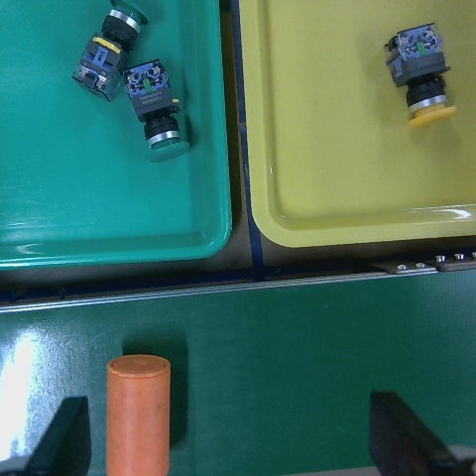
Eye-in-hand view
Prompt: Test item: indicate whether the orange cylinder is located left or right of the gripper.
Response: Left

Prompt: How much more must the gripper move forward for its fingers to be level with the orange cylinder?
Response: 0.158 metres

